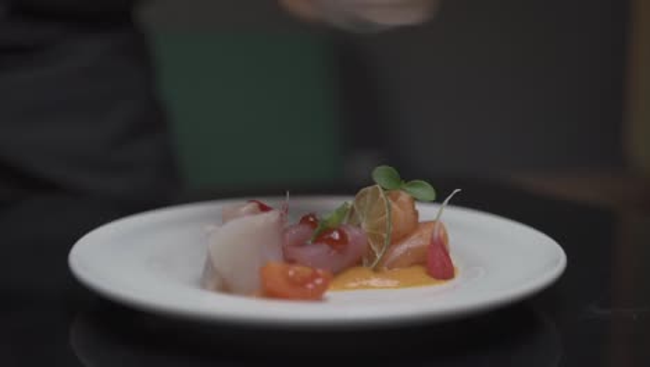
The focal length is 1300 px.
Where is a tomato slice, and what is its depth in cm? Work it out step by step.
Pixel: (293, 281)
Edge pixels: (261, 278), (328, 284)
Apparent size = sqrt((328 - 261)^2 + (284 - 278)^2) = 67 px
Actual size ≈ 3.4 cm
Depth = focal length * actual size / apparent size = 1300 * 3.4 / 67 = 66.0 cm
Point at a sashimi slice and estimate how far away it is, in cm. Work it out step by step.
Pixel: (243, 252)
Edge pixels: (210, 288), (278, 210)
Apparent size = sqrt((278 - 210)^2 + (288 - 210)^2) = 103 px
Actual size ≈ 5.5 cm
Depth = focal length * actual size / apparent size = 1300 * 5.5 / 103 = 69.4 cm
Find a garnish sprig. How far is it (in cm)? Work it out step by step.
Pixel: (403, 185)
Edge pixels: (372, 171), (435, 196)
Apparent size = sqrt((435 - 372)^2 + (196 - 171)^2) = 68 px
Actual size ≈ 4.0 cm
Depth = focal length * actual size / apparent size = 1300 * 4.0 / 68 = 76.5 cm
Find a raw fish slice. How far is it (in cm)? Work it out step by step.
Pixel: (322, 249)
Edge pixels: (284, 246), (365, 250)
Apparent size = sqrt((365 - 284)^2 + (250 - 246)^2) = 81 px
Actual size ≈ 4.6 cm
Depth = focal length * actual size / apparent size = 1300 * 4.6 / 81 = 73.8 cm
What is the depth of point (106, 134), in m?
1.17
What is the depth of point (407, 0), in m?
0.83
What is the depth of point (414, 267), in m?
0.75
